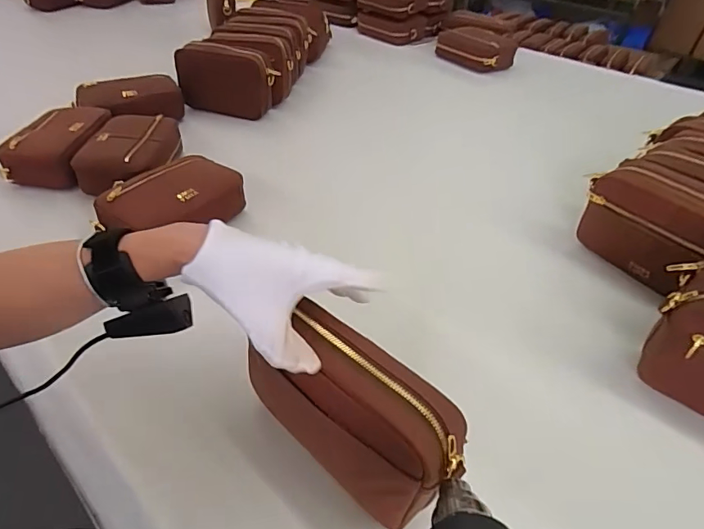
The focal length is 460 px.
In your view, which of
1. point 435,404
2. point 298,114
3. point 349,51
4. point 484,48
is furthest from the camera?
point 349,51

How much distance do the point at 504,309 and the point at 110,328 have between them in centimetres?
45.9

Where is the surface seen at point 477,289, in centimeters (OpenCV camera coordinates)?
(16.2, 3.5, 63.5)

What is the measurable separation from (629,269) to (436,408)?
0.425 m

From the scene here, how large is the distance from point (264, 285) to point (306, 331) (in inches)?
2.00

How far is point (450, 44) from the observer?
48.10 inches

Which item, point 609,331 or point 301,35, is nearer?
point 609,331

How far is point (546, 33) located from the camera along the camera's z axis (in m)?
1.744

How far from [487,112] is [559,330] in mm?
594

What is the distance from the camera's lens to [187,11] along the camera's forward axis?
62.29 inches

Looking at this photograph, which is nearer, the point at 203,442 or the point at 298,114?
the point at 203,442

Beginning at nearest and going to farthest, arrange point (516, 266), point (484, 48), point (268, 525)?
point (268, 525) → point (516, 266) → point (484, 48)

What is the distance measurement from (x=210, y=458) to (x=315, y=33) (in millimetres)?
998

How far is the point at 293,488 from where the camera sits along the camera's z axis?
405 millimetres

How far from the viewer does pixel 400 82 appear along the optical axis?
112.4 cm

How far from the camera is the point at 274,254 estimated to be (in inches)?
14.30

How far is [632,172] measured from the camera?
0.601 meters

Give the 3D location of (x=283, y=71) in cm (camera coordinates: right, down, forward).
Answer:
(-14.1, -38.0, 92.2)

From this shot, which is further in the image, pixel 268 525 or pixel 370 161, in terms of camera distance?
pixel 370 161

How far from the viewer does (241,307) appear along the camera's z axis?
34.5 cm

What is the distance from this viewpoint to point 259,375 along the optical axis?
0.397 metres

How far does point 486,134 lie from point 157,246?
0.777 m

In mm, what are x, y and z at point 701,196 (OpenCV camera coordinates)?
(375, -72, 554)
